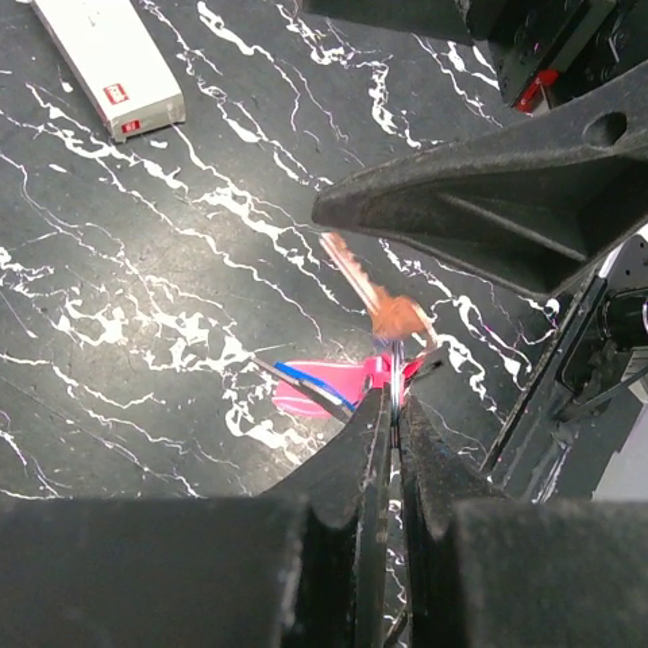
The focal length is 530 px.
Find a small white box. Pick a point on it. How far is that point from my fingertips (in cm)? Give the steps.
Where the fingertips would meet: pixel (394, 395), depth ≈ 14.9 cm
Small white box: pixel (103, 39), depth ≈ 34.9 cm
Ahead = object depth - fingertip depth = 34.9 - 14.9 = 20.0 cm
Right of the fingertips ≈ -19.6 cm
Down from the fingertips ≈ -21.1 cm
Straight-line distance = √(ahead² + right² + down²) = √(20.0² + (-19.6)² + (-21.1)²) = 35.1 cm
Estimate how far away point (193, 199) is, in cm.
39.9
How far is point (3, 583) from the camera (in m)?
0.03
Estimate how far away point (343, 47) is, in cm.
46.1
